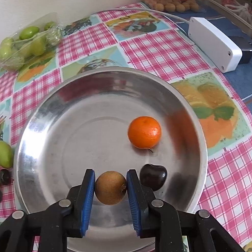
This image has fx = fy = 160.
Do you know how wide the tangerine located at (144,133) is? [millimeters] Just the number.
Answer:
37
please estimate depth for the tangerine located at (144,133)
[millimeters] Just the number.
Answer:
158
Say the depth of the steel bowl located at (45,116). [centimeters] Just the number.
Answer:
21.5
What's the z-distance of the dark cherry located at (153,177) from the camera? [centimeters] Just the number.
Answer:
14.7
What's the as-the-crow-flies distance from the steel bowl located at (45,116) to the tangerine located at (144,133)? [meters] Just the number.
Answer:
0.144
